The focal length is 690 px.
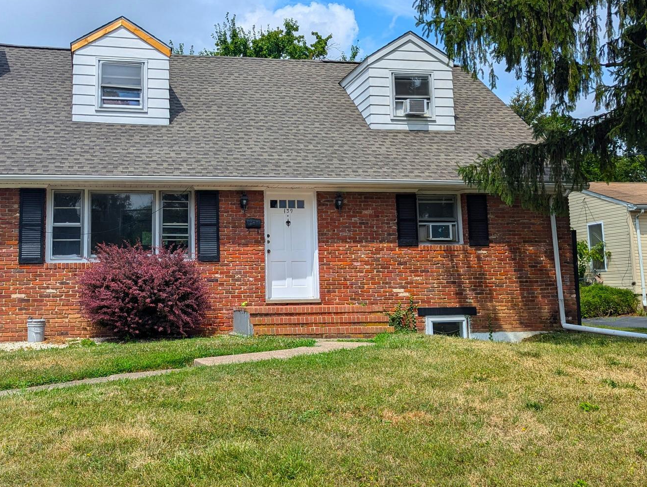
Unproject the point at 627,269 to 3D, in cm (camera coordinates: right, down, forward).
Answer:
(938, 79, 2249)

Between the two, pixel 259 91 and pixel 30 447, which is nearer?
pixel 30 447

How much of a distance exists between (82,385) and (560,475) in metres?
4.63

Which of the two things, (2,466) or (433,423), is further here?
(433,423)

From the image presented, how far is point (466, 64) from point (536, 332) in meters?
5.63

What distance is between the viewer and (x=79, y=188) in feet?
37.0

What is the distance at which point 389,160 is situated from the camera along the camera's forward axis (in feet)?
42.5

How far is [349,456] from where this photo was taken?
443 cm

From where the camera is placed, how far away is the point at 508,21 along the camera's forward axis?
9.61 meters

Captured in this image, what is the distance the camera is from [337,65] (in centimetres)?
1655

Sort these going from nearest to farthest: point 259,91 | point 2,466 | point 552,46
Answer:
point 2,466 → point 552,46 → point 259,91

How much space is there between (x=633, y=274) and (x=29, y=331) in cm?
1821

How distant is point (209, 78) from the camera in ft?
48.8

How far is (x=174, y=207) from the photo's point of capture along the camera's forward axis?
1187 centimetres

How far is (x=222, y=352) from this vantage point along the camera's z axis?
28.9ft

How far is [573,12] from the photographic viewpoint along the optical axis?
31.4 feet

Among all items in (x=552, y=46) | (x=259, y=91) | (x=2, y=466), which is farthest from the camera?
(x=259, y=91)

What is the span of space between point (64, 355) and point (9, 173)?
11.7 ft

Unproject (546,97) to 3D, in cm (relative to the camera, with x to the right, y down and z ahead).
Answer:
(329, -218, 1054)

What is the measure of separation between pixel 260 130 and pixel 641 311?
46.7ft

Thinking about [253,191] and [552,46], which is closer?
[552,46]

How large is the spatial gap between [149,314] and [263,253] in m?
2.36

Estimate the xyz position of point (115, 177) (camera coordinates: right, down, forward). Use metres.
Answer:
(-3.41, -1.08, 11.00)
